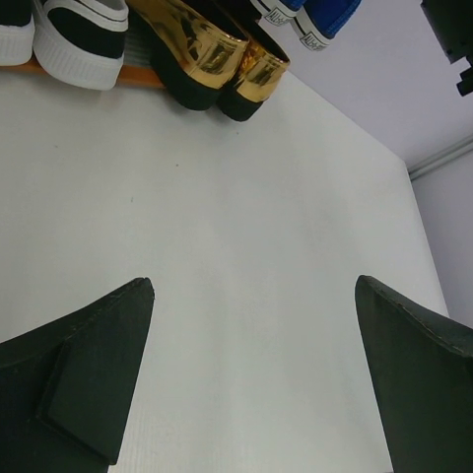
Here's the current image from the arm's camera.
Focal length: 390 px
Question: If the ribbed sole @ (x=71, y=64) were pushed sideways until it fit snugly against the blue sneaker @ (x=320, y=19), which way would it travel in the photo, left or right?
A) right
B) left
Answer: A

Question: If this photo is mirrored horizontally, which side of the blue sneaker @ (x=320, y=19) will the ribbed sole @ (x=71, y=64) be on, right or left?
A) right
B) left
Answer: A

